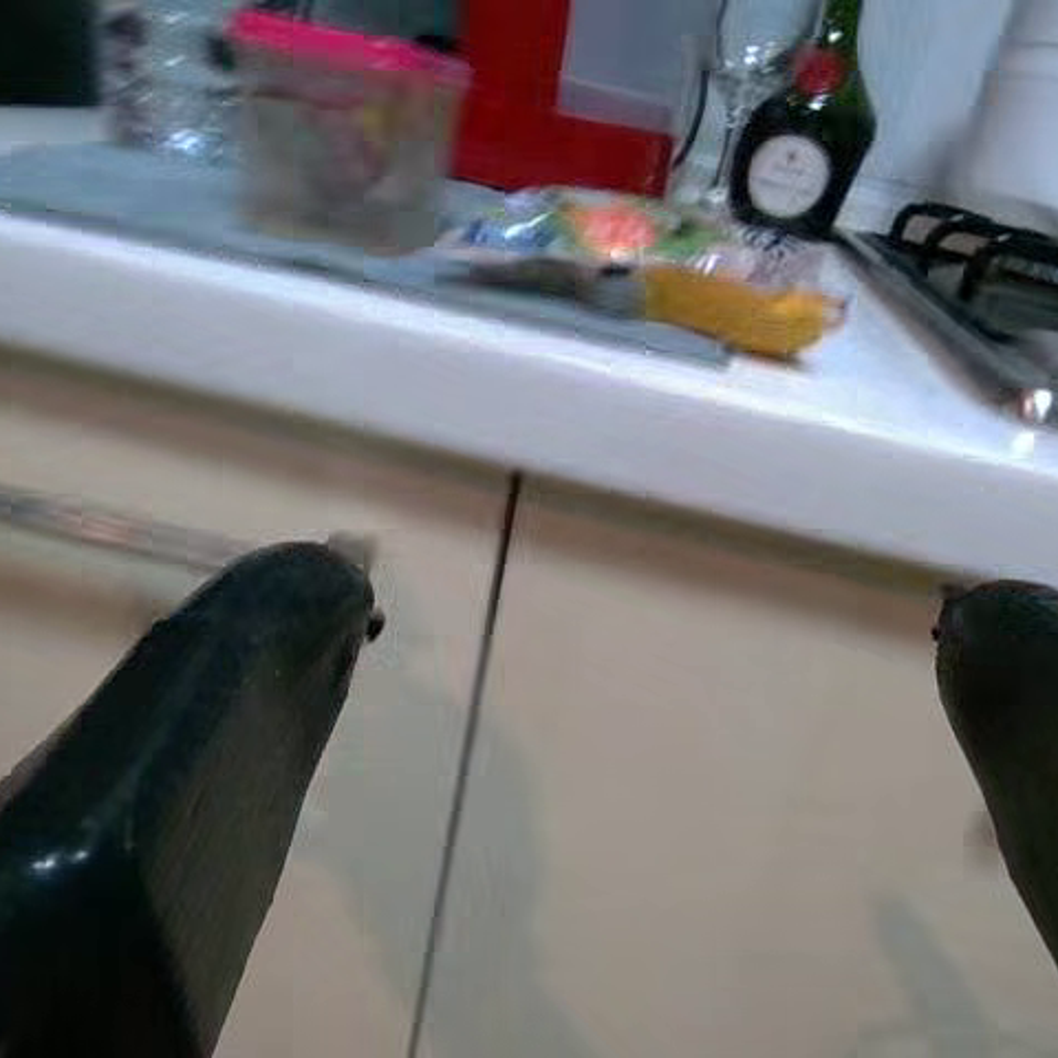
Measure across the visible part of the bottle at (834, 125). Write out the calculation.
True span ≈ 7.5 cm
Opposite edges: (773, 97), (869, 142)
Span in the image = √((869 - 773)² + (142 - 97)²) = 106 px
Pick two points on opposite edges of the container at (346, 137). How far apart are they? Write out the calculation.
True span ≈ 6.8 cm
Opposite edges: (241, 117), (449, 157)
Span in the image = √((449 - 241)² + (157 - 117)²) = 212 px
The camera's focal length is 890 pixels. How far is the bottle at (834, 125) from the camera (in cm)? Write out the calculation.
Depth = focal length · true span / span in the image = 890 · 7.5 / 106 = 63.0 cm
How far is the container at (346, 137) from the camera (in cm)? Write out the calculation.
Depth = focal length · true span / span in the image = 890 · 6.8 / 212 = 28.5 cm
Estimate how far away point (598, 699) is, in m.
0.308
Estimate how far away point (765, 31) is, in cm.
62.1
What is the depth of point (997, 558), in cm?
24.6
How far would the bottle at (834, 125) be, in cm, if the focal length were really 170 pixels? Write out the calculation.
Depth = focal length · true span / span in the image = 170 · 7.5 / 106 = 12.0 cm
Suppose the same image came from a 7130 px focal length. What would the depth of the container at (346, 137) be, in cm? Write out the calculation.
Depth = focal length · true span / span in the image = 7130 · 6.8 / 212 = 228.7 cm
